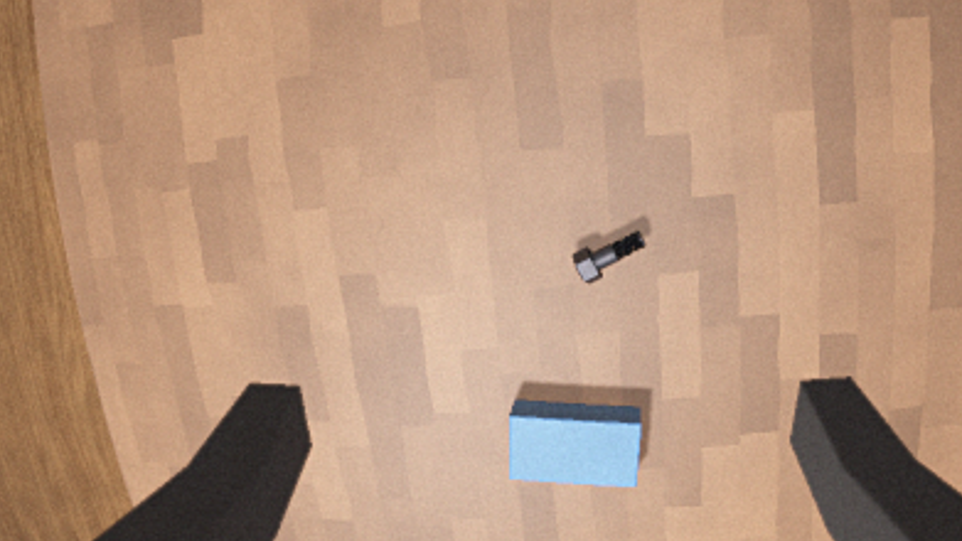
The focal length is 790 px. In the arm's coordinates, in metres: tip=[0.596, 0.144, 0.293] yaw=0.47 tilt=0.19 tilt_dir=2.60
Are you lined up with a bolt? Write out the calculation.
Bolt: at (606, 256)
Spot straight below the gripper: (604, 170)
Offset right in the picture ≈ 0.001 m
Offset up in the picture ≈ -0.033 m
Picture right, in the arm's axes = (cos(yaw), sin(yaw)) = (cos(0.47), sin(0.47)) = (0.892, 0.453)
Picture up, in the arm's axes = (-sin(yaw), cos(yaw)) = (-0.453, 0.892)
Move = offset right · picture right + offset up · picture up = 0.001 · (0.892, 0.453) + (-0.033) · (-0.453, 0.892) = (0.016, -0.029) m
Goal = tip + move = (0.596, 0.144) + (0.016, -0.029) = (0.612, 0.115) m
Length of the move = √(0.016² + (-0.029)²) = 0.033 m
Lined up (within 0.02 m)? 0.033 ≥ 0.02, so no
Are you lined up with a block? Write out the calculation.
Block: at (574, 443)
Spot straight below the gripper: (604, 170)
Offset right in the picture ≈ -0.012 m
Offset up in the picture ≈ -0.112 m
Picture right, in the arm's axes = (cos(yaw), sin(yaw)) = (cos(0.47), sin(0.47)) = (0.892, 0.453)
Picture up, in the arm's axes = (-sin(yaw), cos(yaw)) = (-0.453, 0.892)
Move = offset right · picture right + offset up · picture up = -0.012 · (0.892, 0.453) + (-0.112) · (-0.453, 0.892) = (0.040, -0.105) m
Goal = tip + move = (0.596, 0.144) + (0.040, -0.105) = (0.636, 0.039) m
Length of the move = √(0.040² + (-0.105)²) = 0.112 m
Lined up (within 0.02 m)? 0.112 ≥ 0.02, so no
